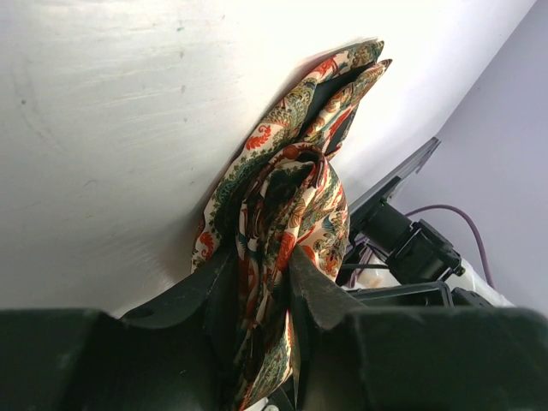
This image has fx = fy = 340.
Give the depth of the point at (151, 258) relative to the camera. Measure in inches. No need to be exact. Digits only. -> 4
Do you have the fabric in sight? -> yes
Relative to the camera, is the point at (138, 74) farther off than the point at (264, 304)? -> no
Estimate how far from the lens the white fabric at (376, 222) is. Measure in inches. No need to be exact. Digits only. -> not in this picture
